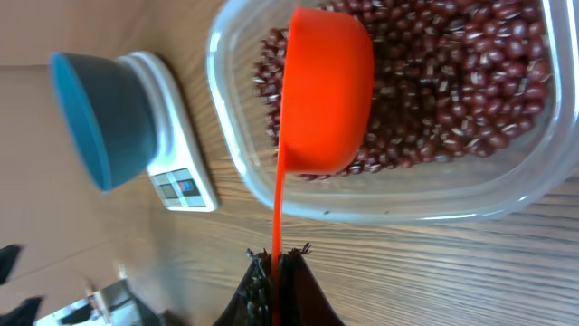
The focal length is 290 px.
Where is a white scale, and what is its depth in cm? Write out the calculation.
Position in the image: (175, 168)
Edge pixels: (135, 51), (191, 210)
Span in pixels = √((191 - 135)² + (210 - 51)²) = 169 px
Real span ≈ 21.4 cm
Depth = focal length × real span / span in pixels = 290 × 21.4 / 169 = 36.7 cm
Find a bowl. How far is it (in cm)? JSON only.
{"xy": [394, 200], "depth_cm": 11.8}
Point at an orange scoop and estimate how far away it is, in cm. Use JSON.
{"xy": [328, 76], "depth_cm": 9.7}
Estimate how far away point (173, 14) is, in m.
0.323
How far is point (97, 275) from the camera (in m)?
1.017
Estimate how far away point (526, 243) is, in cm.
14.9
